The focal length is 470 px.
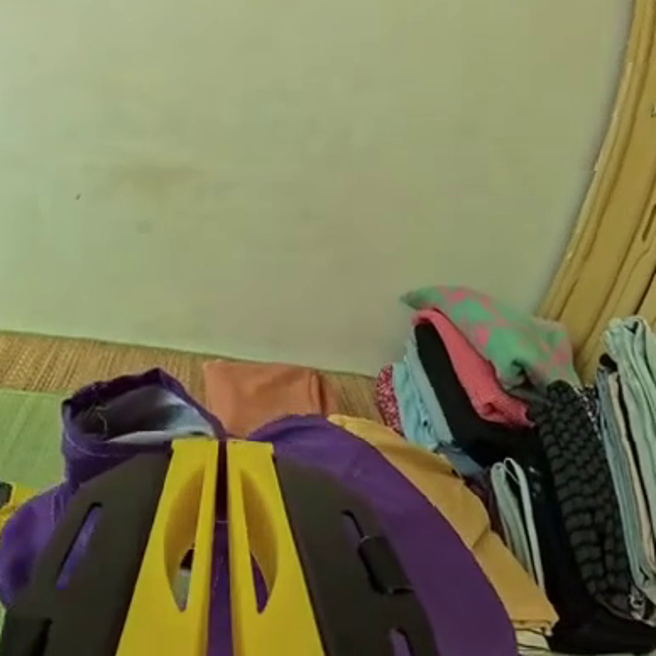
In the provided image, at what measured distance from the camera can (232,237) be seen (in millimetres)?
1146

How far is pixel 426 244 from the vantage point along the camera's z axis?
124.7cm

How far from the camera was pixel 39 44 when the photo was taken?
865 mm

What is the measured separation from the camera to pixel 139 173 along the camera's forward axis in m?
1.04

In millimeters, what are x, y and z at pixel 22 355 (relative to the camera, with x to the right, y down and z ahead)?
(-759, 37, 1034)

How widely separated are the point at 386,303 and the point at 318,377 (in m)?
0.29

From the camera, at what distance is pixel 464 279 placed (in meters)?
1.30

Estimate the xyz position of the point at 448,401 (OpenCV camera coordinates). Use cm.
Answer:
(26.0, 14.6, 100.3)

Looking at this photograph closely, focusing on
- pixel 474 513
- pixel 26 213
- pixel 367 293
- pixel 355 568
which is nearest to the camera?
pixel 355 568

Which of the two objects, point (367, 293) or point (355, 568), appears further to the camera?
point (367, 293)

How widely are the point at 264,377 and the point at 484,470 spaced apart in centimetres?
52.2

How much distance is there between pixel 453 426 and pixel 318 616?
0.94 meters

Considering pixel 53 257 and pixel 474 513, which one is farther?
pixel 53 257

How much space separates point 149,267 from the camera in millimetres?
1135

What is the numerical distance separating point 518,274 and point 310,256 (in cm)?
59.2

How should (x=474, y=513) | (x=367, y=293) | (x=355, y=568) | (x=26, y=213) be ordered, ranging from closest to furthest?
(x=355, y=568) → (x=474, y=513) → (x=26, y=213) → (x=367, y=293)

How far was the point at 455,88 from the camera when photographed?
1094 mm

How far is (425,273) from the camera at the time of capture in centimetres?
127.8

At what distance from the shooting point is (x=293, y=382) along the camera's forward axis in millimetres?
1112

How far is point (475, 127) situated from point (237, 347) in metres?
0.83

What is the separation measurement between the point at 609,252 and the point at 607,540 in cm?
79.0

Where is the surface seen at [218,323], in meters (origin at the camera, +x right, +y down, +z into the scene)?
(-0.283, -0.016, 1.235)

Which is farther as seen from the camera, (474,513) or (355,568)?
(474,513)
